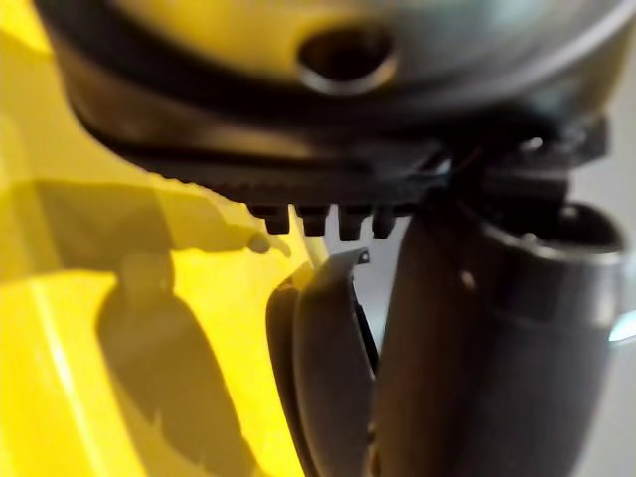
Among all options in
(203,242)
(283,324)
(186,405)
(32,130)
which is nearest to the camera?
(32,130)

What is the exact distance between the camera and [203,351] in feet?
0.33

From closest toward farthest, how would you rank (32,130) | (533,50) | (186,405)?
(533,50) → (32,130) → (186,405)

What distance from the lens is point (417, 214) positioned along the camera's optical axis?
0.200 ft

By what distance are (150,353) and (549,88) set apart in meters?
0.10

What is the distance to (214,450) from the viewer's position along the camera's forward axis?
9.4 cm

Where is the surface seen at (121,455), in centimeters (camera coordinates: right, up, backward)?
(-4.7, -4.6, -6.7)

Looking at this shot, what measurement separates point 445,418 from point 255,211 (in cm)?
7.4

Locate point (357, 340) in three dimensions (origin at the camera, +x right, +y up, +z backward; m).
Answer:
(0.012, -0.038, -0.131)

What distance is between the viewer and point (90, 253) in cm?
7.4

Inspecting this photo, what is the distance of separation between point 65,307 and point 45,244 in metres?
0.01

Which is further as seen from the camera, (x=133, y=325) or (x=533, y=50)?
(x=133, y=325)

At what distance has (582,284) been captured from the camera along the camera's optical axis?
0.137 ft

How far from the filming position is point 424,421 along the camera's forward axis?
0.06m

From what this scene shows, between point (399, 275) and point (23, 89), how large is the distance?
9.7 cm

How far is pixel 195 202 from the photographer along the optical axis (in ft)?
0.38

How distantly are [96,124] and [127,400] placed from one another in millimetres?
63

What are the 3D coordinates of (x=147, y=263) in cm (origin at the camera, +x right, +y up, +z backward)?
(-5.5, -0.3, -8.9)

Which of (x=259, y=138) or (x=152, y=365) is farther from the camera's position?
(x=152, y=365)

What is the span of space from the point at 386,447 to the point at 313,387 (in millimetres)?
70

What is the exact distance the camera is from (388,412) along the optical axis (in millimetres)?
67

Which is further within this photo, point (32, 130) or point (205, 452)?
point (205, 452)

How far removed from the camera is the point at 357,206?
8.5 cm
